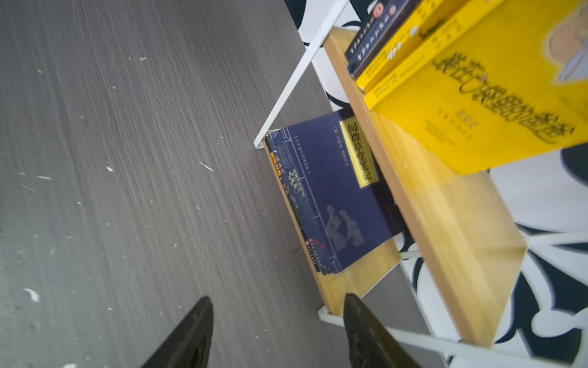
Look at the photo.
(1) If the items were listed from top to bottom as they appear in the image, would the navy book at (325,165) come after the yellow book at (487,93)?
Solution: Yes.
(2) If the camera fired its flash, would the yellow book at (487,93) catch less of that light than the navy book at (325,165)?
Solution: No.
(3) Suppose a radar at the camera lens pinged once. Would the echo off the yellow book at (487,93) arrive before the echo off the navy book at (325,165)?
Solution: Yes.
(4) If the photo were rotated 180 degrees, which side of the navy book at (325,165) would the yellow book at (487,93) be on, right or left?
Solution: Left.
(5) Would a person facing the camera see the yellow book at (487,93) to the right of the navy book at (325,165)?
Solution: No.
